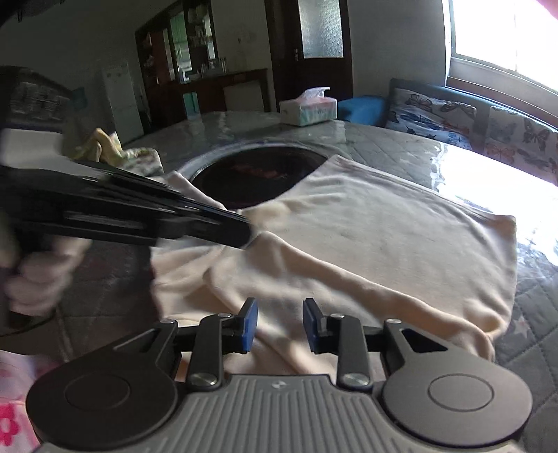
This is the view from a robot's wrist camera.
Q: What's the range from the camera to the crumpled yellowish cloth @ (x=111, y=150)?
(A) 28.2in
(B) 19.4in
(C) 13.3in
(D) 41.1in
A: (B) 19.4in
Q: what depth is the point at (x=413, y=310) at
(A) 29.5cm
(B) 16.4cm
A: (B) 16.4cm
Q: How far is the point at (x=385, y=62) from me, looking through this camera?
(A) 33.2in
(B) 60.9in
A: (B) 60.9in
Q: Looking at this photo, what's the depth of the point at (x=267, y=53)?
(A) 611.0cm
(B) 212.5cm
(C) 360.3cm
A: (B) 212.5cm
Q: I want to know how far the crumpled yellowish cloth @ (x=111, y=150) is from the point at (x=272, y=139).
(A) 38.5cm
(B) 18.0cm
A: (A) 38.5cm
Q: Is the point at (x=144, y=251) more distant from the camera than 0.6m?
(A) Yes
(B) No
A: (B) No
